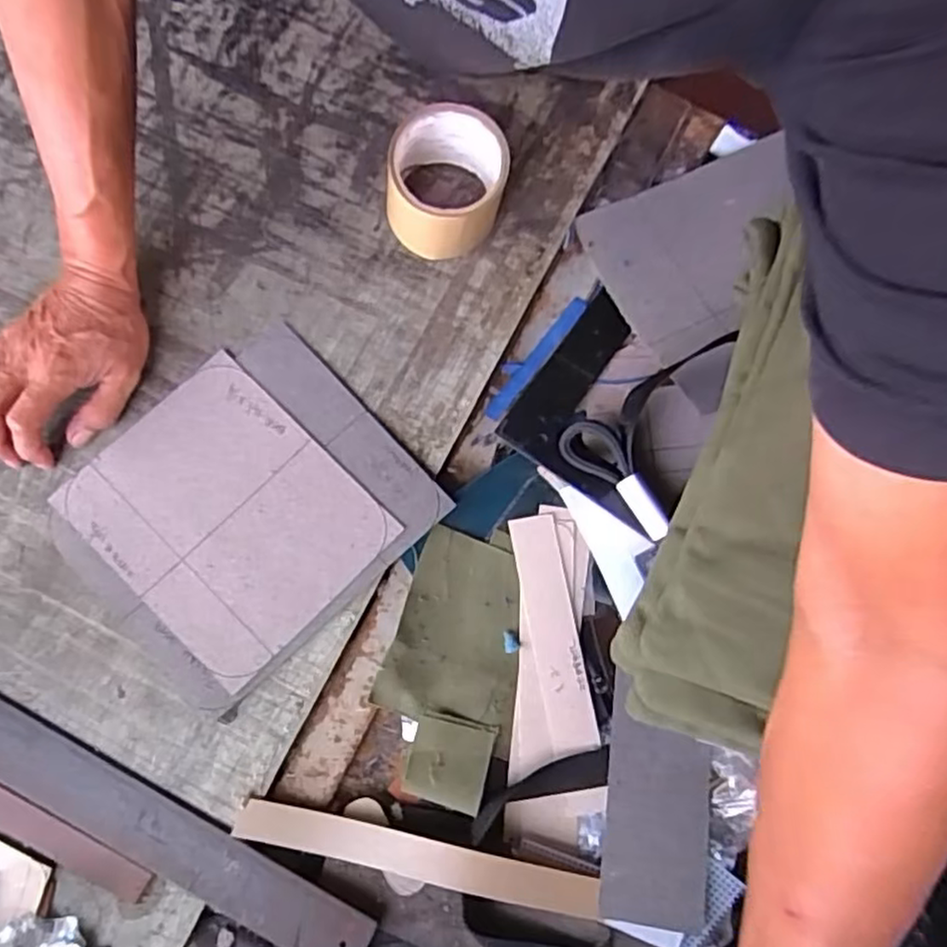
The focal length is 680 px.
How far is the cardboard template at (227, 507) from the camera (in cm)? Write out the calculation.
Edges: (130, 426), (317, 622)
Actual span ~ 18.8 cm
Apparent span = sqrt((317 - 130)**2 + (622 - 426)**2) = 271 px
Distance from the camera = focal length * actual span / apparent span = 680 * 18.8 / 271 = 47.2 cm
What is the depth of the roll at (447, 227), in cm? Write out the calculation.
Edges: (447, 102), (447, 260)
Actual span ~ 11.4 cm
Apparent span = 260 - 102 = 158 px
Distance from the camera = focal length * actual span / apparent span = 680 * 11.4 / 158 = 49.1 cm
